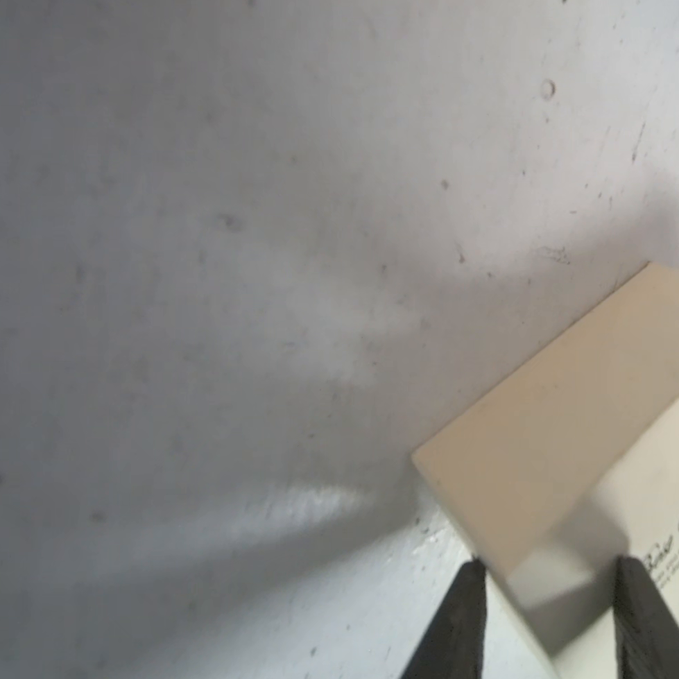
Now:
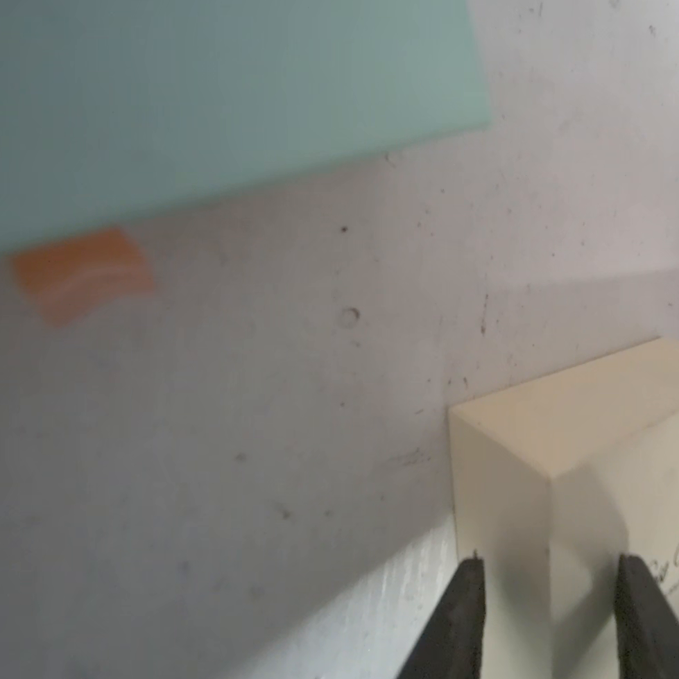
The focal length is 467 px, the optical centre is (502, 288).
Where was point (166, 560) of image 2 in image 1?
[376, 252]
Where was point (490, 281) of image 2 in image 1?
[649, 111]
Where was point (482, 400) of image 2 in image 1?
[622, 222]
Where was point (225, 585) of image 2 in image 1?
[406, 303]
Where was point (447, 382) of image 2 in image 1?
[598, 194]
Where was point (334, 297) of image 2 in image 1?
[543, 63]
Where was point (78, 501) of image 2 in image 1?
[333, 158]
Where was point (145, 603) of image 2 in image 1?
[352, 287]
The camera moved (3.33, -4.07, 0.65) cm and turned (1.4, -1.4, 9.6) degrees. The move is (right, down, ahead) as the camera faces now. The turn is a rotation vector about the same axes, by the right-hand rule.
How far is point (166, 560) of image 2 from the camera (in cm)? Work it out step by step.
Same point in image 1: (376, 252)
Lens distortion: small, but non-square pixels can throw off triangulation
Depth ≈ 7.4 cm
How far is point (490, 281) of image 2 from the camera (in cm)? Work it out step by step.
Same point in image 1: (649, 111)
Lens distortion: small, but non-square pixels can throw off triangulation
Depth ≈ 10.4 cm
